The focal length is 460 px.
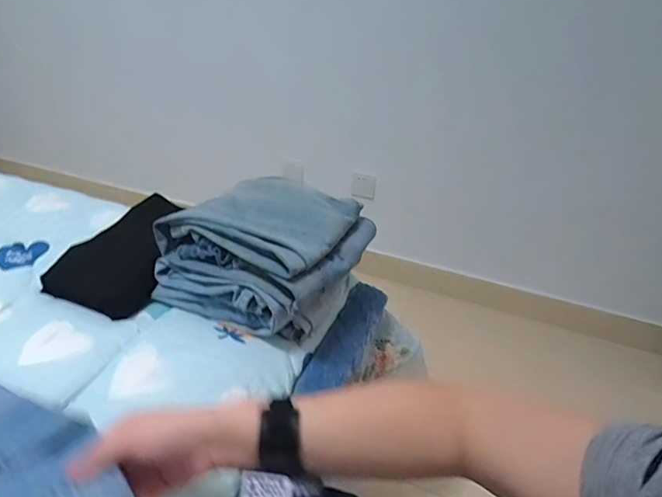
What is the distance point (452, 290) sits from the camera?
163.1 cm

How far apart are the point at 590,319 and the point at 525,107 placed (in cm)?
87.8

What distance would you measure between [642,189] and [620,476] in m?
1.141

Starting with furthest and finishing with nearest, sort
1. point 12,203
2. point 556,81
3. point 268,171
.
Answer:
point 268,171 → point 12,203 → point 556,81

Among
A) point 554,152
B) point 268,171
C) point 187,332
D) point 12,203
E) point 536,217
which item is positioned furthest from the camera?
point 268,171

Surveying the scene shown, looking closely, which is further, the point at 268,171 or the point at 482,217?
the point at 268,171

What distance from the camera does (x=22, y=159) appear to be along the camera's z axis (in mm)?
2159

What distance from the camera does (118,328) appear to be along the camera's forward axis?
0.654 m

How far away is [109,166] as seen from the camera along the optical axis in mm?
1839

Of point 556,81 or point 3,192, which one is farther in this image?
point 3,192

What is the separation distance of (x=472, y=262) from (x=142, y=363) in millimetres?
1215

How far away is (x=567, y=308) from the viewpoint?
1500mm

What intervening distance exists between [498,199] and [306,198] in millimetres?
807

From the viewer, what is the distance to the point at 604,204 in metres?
1.261

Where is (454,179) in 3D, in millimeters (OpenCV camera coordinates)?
(346, -193, 1296)

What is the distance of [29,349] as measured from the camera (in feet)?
1.984

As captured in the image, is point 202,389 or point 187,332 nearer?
point 202,389

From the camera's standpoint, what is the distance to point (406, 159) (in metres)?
1.342

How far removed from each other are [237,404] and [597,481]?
267mm

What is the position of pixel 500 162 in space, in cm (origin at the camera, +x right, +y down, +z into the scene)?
(42.9, -21.8, 117.4)

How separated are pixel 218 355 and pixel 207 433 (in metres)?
0.219

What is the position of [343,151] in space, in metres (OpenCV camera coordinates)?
(0.039, -0.301, 1.430)

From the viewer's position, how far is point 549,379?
5.155ft
